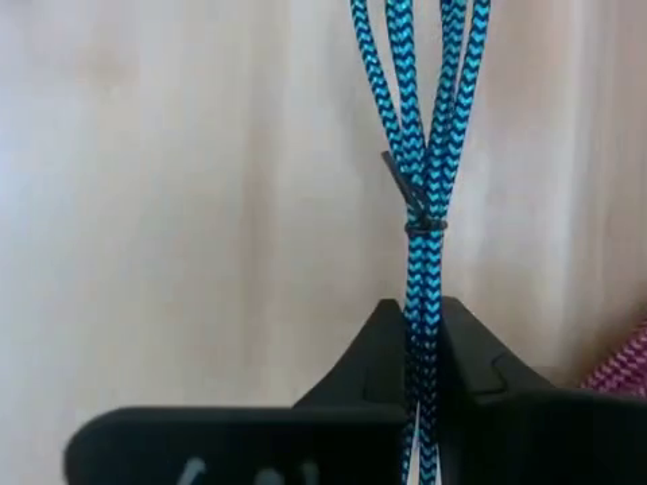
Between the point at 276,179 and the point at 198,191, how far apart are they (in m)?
0.023

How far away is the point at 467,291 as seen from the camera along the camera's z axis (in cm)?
12.3

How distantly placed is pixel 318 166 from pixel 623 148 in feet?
0.292

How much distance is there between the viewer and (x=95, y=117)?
0.432 ft

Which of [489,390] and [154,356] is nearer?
[489,390]

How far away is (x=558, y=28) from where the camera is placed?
12.2 cm

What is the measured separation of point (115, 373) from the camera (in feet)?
0.430

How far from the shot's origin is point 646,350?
110 millimetres

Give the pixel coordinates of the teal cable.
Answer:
(417, 135)

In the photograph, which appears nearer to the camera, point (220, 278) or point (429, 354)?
point (429, 354)

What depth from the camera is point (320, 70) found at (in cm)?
12.7

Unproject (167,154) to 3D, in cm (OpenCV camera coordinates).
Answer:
(-4.4, -2.5, 13.0)

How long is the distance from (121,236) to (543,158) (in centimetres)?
12.4

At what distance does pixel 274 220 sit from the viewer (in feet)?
0.418

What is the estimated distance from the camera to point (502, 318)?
4.81 inches

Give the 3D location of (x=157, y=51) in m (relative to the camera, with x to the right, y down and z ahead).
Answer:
(-0.048, -0.055, 0.130)

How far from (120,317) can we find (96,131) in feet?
0.178

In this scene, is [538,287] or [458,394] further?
[538,287]
